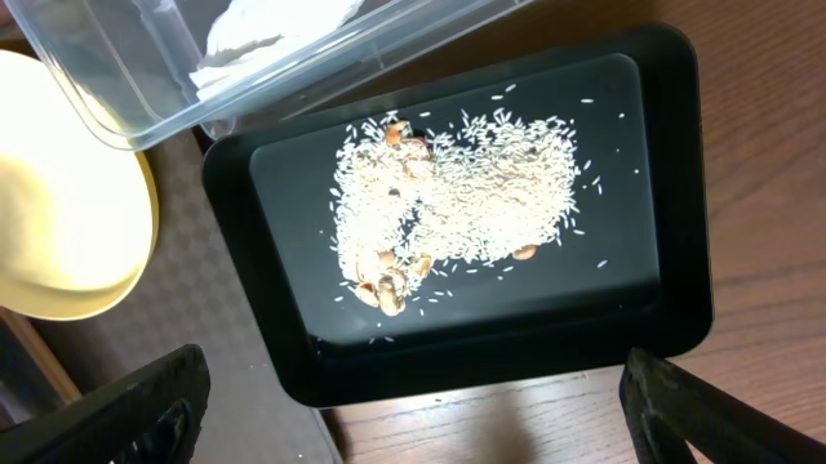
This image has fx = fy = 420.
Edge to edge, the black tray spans 19.1 cm.
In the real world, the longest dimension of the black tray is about 27.4 cm.
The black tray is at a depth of 29.8 cm.
